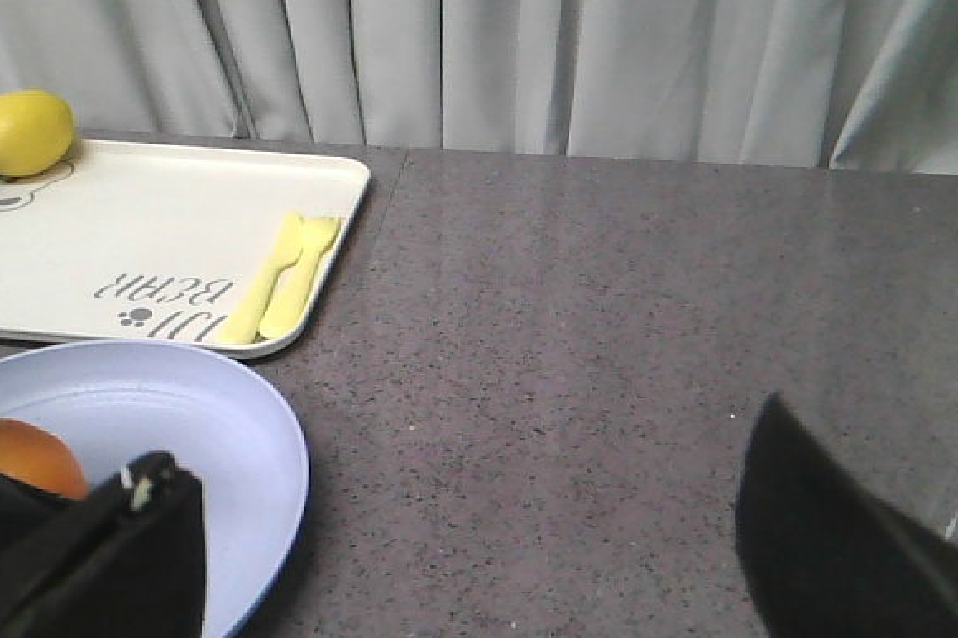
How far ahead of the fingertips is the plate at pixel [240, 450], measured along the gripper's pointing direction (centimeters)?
Approximately 25.1 centimetres.

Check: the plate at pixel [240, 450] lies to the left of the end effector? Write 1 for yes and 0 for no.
1

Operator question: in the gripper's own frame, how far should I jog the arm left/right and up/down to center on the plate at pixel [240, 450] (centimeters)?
Left: 10.8 centimetres, down: 15.1 centimetres.

